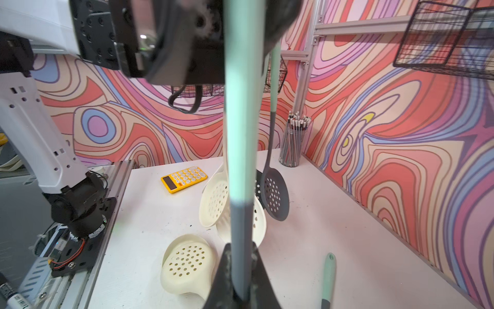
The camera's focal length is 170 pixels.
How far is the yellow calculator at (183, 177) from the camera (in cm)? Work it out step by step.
Real size ~ 13.5 cm
Endpoints: (165, 186), (202, 170)
Size in pixels = sqrt((202 - 165)**2 + (186 - 170)**2) = 40 px
Depth = focal length * real size / size in pixels = 170 * 13.5 / 40 = 57.4 cm
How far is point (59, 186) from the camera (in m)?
0.329
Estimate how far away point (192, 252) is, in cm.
34.4
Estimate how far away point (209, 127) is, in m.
0.743
